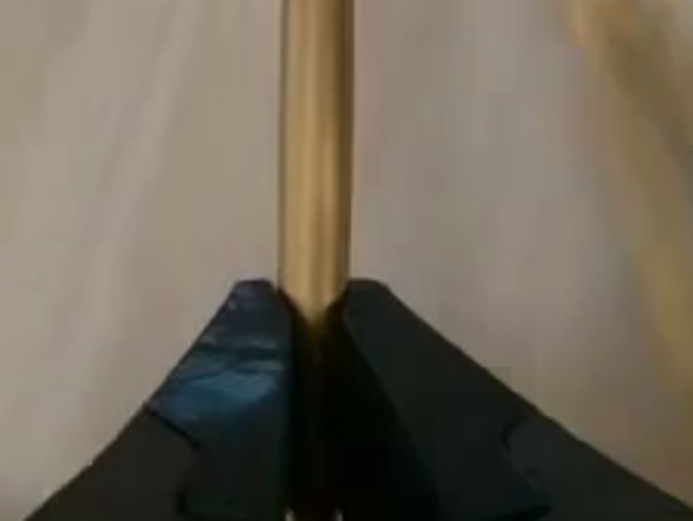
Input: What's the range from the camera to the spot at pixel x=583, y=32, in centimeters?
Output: About 13.4 centimeters
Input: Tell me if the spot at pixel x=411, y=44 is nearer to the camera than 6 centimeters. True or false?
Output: False
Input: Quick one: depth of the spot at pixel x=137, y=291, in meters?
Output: About 0.146 meters
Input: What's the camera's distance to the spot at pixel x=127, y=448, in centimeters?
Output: About 6.9 centimeters
